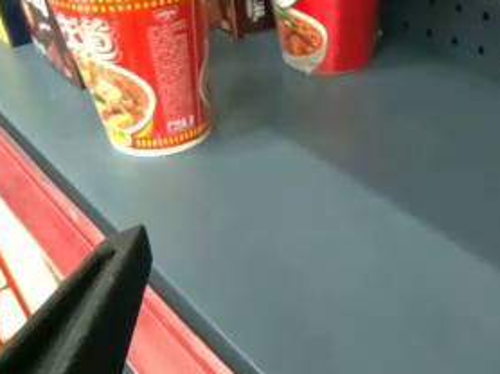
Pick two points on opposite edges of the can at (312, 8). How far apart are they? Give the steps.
Real size ≈ 7.9 cm
Edges: (274, 8), (376, 8)
Apparent size = 376 − 274 = 102 px
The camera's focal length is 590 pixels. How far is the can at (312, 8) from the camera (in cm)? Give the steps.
Distance from the camera = focal length × real size / apparent size = 590 × 7.9 / 102 = 45.7 cm
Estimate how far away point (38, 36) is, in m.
0.502
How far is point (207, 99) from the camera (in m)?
0.400
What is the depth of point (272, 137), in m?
0.409
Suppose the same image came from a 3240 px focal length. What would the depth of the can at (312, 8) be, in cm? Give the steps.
Distance from the camera = focal length × real size / apparent size = 3240 × 7.9 / 102 = 250.9 cm
